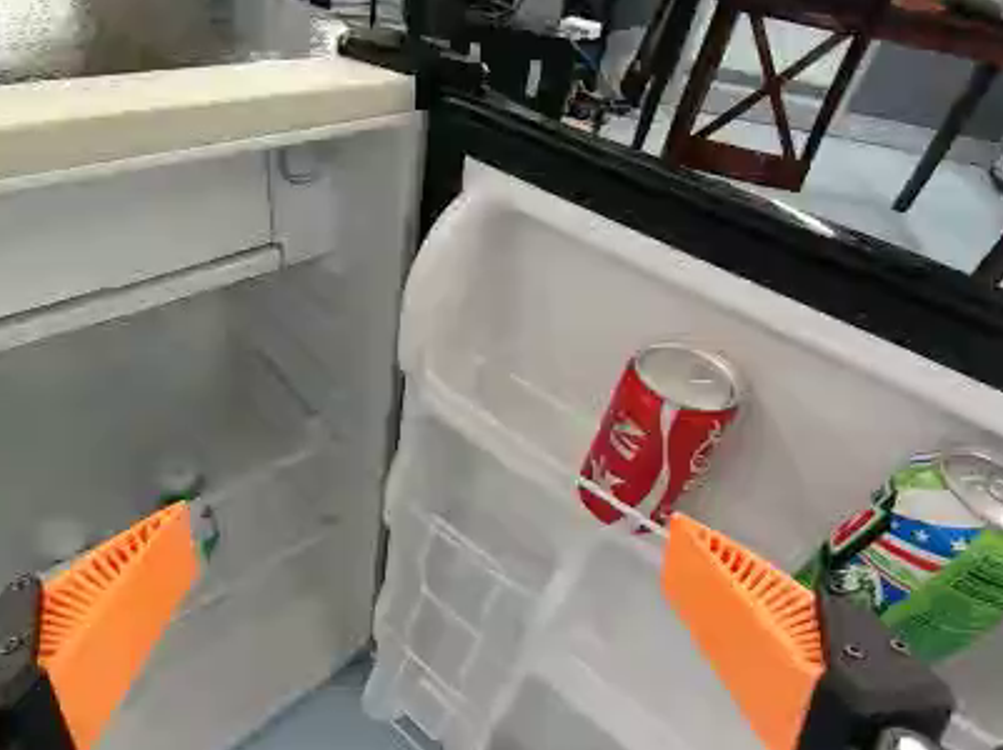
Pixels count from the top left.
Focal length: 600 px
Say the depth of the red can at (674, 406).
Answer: About 28.2 centimetres.
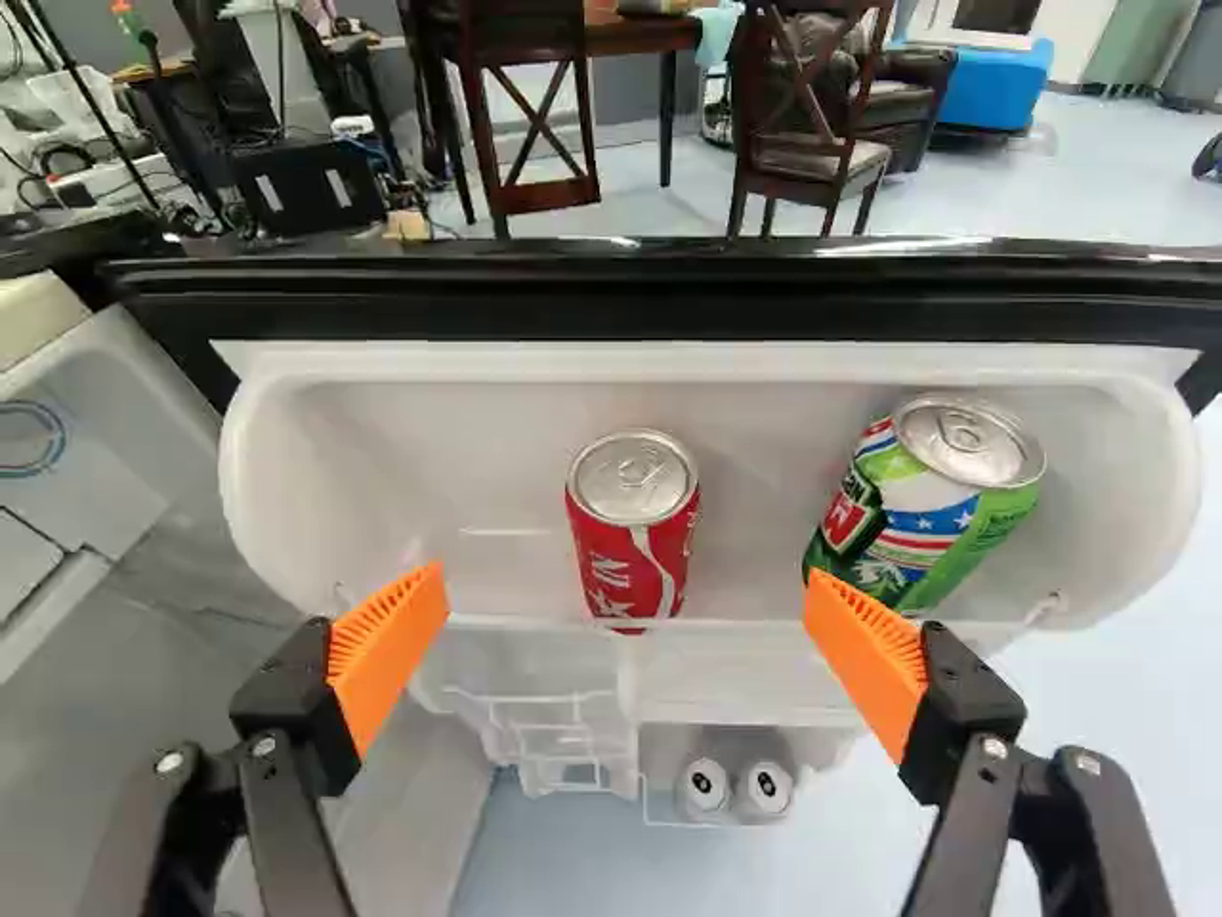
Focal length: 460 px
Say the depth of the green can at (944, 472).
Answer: About 16.3 centimetres.
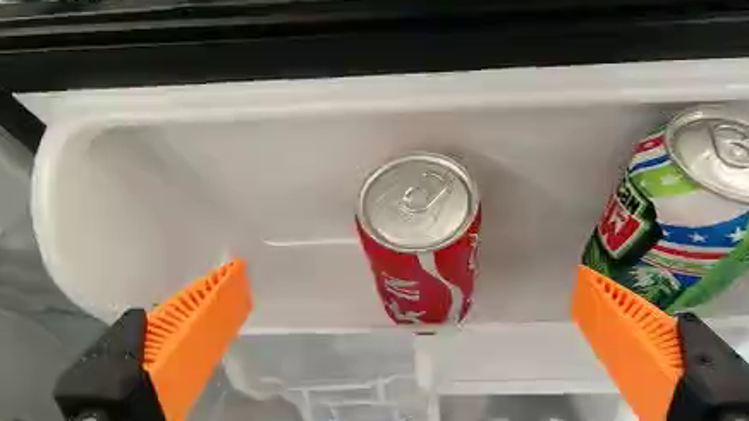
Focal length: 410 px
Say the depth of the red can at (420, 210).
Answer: About 17.5 centimetres.
